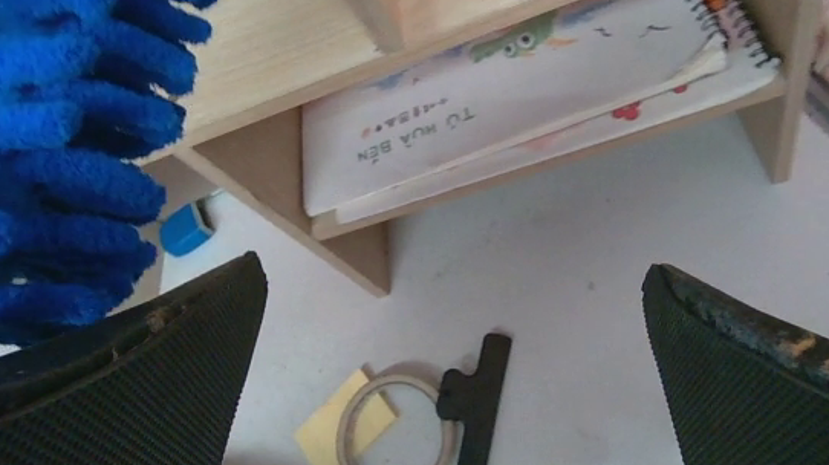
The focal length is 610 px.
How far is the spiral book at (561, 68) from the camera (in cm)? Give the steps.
Physical size ≈ 28.0 cm
Edge pixels: (304, 164), (713, 13)
Size in the image = √((713 − 304)² + (164 − 13)²) = 436 px
Depth = focal length × physical size ÷ size in the image = 610 × 28.0 ÷ 436 = 39.2 cm
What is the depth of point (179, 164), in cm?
67.2
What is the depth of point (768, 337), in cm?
9.6
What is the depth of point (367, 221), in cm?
40.7
